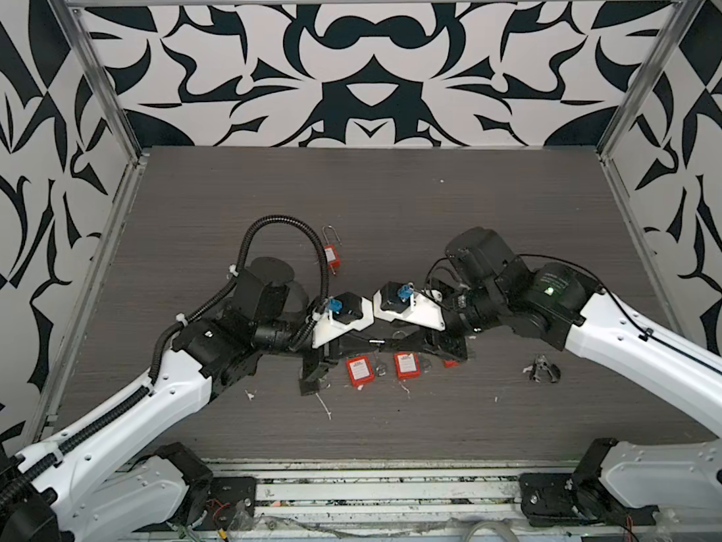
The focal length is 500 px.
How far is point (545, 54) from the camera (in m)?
1.092
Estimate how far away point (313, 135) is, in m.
1.258
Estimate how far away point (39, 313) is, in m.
0.921
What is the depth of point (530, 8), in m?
1.011
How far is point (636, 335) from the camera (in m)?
0.486
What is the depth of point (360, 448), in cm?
80.8
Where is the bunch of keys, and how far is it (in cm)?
(540, 365), 88.5 cm
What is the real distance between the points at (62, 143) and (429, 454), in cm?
90.5
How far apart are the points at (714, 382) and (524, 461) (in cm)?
44.4
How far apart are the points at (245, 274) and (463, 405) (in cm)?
48.1
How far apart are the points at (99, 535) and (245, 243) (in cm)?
33.7
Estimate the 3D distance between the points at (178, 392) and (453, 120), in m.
0.932
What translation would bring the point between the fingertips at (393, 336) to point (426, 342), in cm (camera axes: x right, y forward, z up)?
3.5, -8.3, 1.6
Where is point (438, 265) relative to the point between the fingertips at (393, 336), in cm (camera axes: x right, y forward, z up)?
5.0, -8.6, 11.5
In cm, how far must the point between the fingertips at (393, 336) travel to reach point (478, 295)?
16.5
